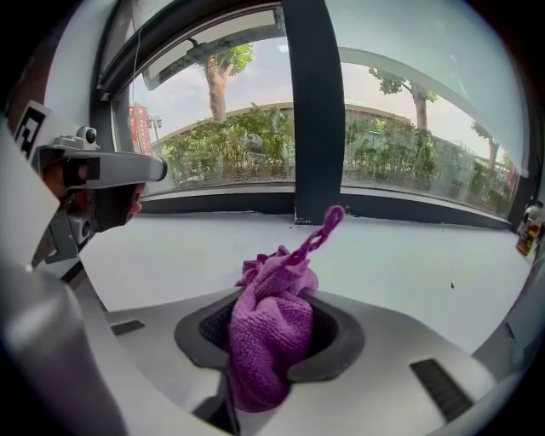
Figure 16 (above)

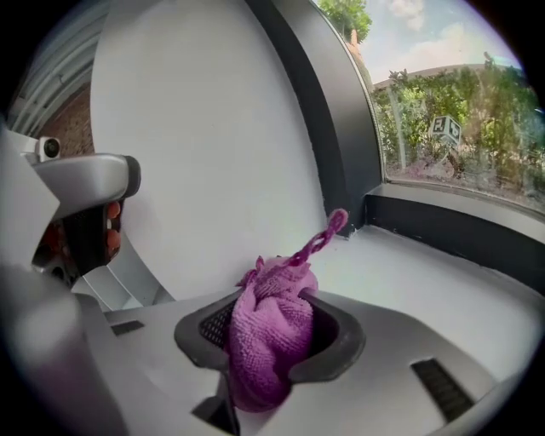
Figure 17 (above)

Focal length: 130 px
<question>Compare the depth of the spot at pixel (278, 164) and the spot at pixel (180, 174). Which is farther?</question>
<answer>spot at pixel (278, 164)</answer>
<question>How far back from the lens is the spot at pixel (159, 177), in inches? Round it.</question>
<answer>4</answer>
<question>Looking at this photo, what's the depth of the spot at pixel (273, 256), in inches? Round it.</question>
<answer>7</answer>
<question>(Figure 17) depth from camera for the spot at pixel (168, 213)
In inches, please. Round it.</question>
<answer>4</answer>
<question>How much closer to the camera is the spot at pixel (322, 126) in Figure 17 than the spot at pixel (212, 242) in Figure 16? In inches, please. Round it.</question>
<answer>4</answer>
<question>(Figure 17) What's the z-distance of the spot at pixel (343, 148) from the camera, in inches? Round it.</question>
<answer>5</answer>
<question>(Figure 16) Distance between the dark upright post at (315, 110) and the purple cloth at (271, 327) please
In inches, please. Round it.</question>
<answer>10</answer>
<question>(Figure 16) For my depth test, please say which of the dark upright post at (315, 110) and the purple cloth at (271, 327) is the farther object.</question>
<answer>dark upright post</answer>
